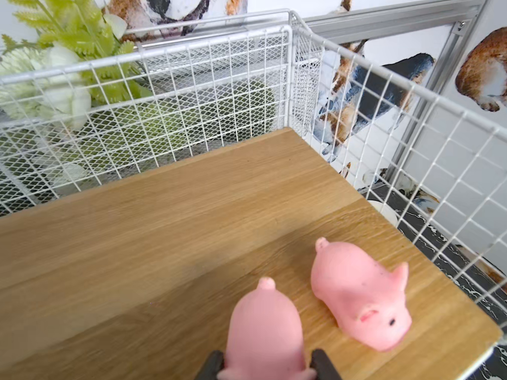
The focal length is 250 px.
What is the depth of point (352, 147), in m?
0.638
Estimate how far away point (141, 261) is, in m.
0.136
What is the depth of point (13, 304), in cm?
12.1
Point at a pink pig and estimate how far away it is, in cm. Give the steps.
Location: (268, 333)
Edge pixels: (225, 350), (315, 372)
Size in the image = sqrt((315 - 225)**2 + (372 - 350)**2) = 93 px
Physical size ~ 2.9 cm
Depth = focal length * physical size / size in the image = 250 * 2.9 / 93 = 7.8 cm
